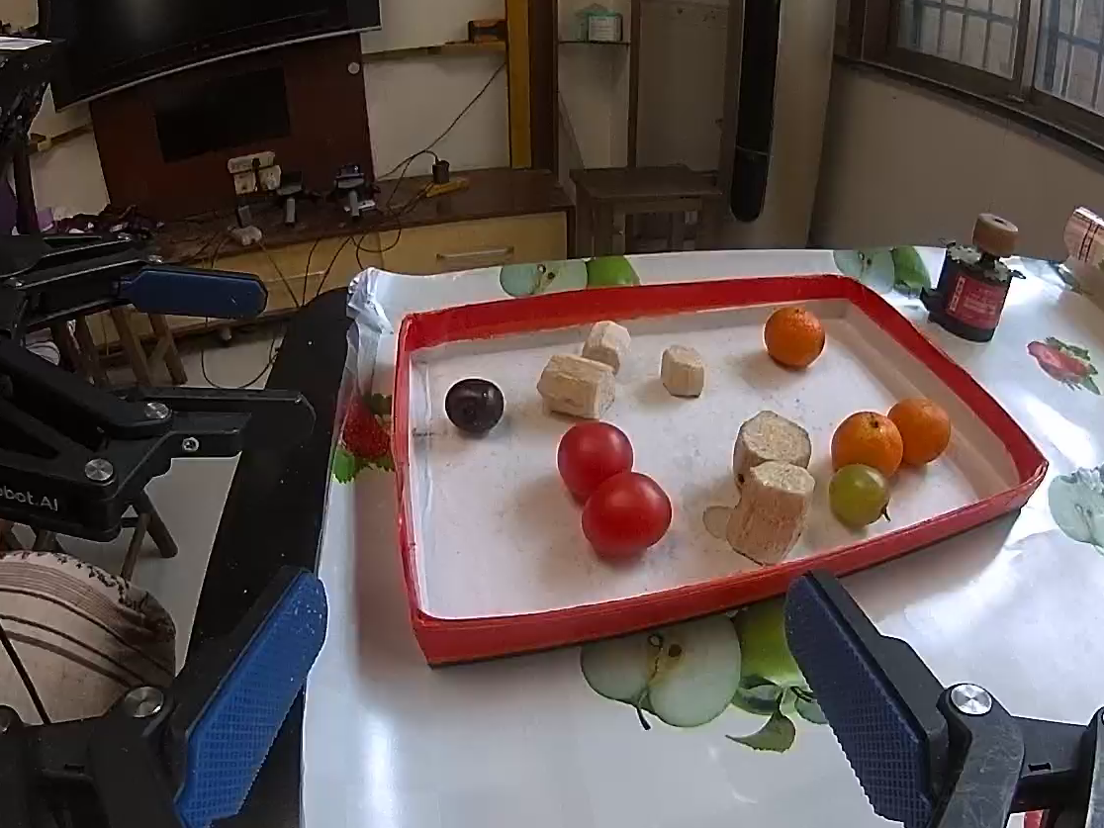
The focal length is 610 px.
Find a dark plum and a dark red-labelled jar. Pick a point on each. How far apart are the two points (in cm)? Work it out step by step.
Dark plum: at (474, 405), depth ≈ 28.2 cm
Dark red-labelled jar: at (971, 286), depth ≈ 35.7 cm
Difference across the image ≈ 34.9 cm
Depth difference = 35.7 − 28.2 = 7.5 cm
Total distance = √(difference across the image² + depth difference²) = √(34.9² + 7.5²) = 35.7 cm
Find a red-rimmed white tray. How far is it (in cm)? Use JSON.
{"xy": [407, 474], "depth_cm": 23.5}
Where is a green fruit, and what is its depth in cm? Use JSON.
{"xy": [858, 494], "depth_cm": 23.5}
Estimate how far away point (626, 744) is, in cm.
17.4
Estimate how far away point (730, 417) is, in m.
0.302
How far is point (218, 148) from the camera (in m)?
1.794
